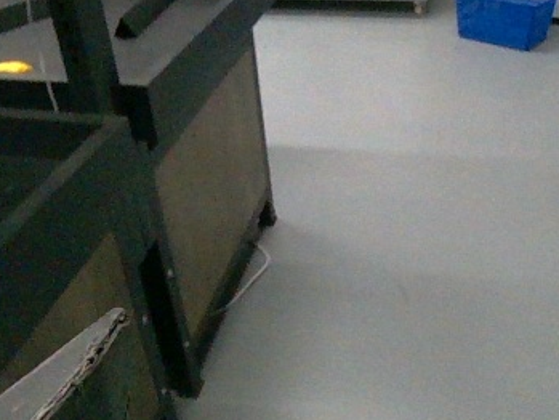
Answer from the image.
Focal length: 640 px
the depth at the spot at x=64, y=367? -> Around 8.7 cm
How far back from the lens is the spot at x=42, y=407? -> Around 7.9 cm
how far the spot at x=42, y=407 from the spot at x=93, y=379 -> Around 0.9 cm
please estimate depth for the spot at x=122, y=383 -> Around 10.0 cm
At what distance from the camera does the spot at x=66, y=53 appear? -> Around 91.6 cm
